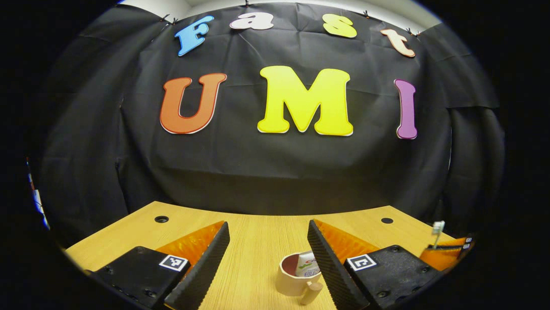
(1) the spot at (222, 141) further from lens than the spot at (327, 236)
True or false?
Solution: True
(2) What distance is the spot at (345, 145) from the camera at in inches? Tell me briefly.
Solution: Estimated at 21.0 in.
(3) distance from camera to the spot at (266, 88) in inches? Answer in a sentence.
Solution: It's 20.8 in away.
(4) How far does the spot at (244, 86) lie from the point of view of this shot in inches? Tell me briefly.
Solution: Close to 20.7 in.
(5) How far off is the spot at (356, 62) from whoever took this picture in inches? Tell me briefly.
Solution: 20.8 in from the camera.
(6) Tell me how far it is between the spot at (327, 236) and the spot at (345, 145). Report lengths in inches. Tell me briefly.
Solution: Approximately 19.2 in.
